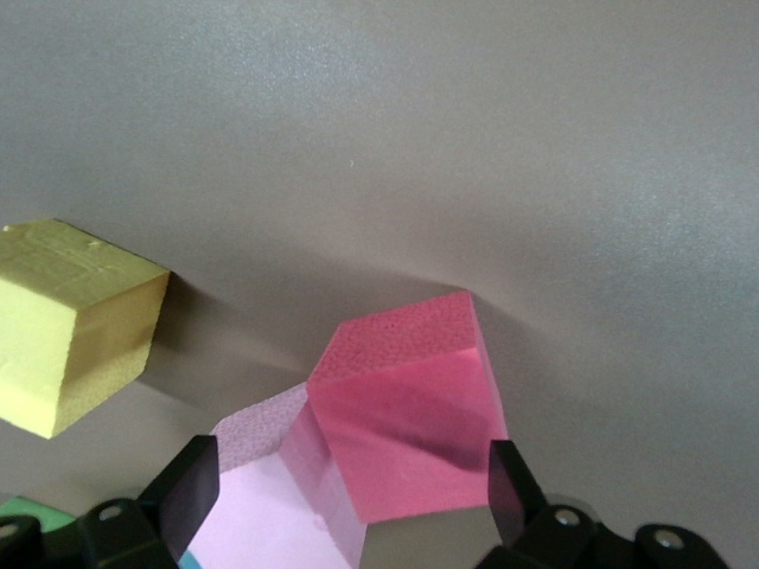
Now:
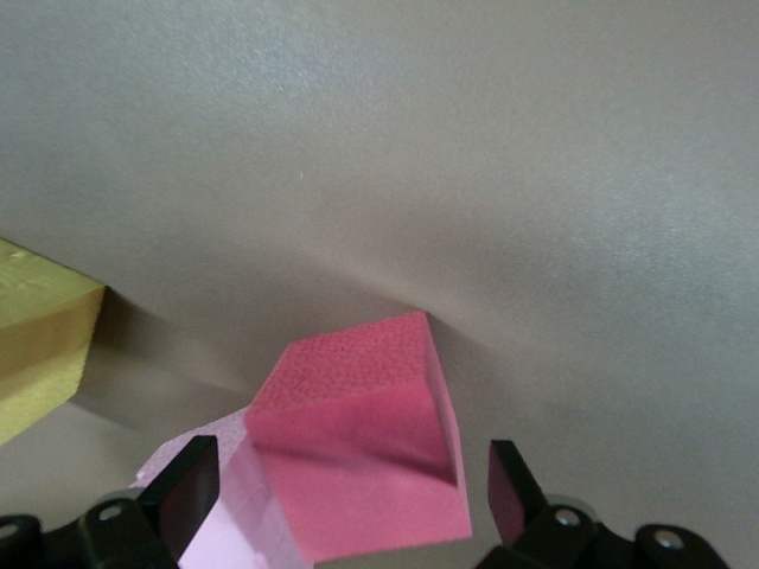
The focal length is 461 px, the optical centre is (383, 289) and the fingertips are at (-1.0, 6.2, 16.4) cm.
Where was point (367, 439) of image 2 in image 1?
[421, 404]
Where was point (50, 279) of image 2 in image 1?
[123, 264]
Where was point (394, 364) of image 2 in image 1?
[444, 336]
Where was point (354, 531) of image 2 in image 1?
[406, 494]
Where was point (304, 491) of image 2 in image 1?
[361, 455]
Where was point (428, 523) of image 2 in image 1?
[477, 486]
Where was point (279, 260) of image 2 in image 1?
[330, 244]
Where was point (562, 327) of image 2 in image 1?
[604, 305]
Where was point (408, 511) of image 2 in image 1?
[458, 475]
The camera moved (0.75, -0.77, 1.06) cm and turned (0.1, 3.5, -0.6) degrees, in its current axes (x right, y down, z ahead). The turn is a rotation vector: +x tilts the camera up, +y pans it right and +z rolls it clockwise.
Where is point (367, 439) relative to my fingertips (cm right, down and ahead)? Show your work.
In image 1: (421, 404)
Lens distortion: small
With the camera's turn undone = (421, 404) rotated by (-0.1, -3.5, 0.6) degrees = (392, 405)
Disparity in y = 405 - 439 = -34 px
Pixels from centre = 405 - 289 = 116 px
Depth = (focal length * move down - pixels from centre * move ahead) / disparity = (461 * (-0.77) - 116 * 1.06) / (-34) = (-354.97 - 122.96) / (-34) = -477.93 / (-34) = 14.1 cm
Right of the camera = (x - centre x) * depth / focal length = (367 - 383) * 14.1 / 461 = -0.5 cm
Down from the camera = (y - centre y) * depth / focal length = (439 - 289) * 14.1 / 461 = 4.6 cm
Offset = (right, down, depth) - fingertips = (-0.5, 4.6, 14.1) - (-1.0, 6.2, 16.4) = (0.5, -1.6, -2.3) cm
Between the fingers? maybe
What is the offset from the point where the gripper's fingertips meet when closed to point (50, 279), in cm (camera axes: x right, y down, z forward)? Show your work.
In image 1: (123, 264)
Lens distortion: small
With the camera's turn undone = (123, 264) rotated by (-0.1, -3.5, 0.6) degrees = (85, 261)
Disparity in x = 85 - 50 = 35 px
Pixels from centre = 85 - 383 = -298 px
Depth = (focal length * move right - pixels from centre * move ahead) / disparity = (461 * 0.75 - (-298) * 1.06) / 35 = (345.75 - (-315.88)) / 35 = 661.63 / 35 = 18.9 cm
Right of the camera = (x - centre x) * depth / focal length = (50 - 383) * 18.9 / 461 = -13.7 cm
Down from the camera = (y - centre y) * depth / focal length = (279 - 289) * 18.9 / 461 = -0.4 cm
Offset = (right, down, depth) - fingertips = (-13.7, -0.4, 18.9) - (-1.0, 6.2, 16.4) = (-12.7, -6.6, 2.5) cm
Between the fingers? no
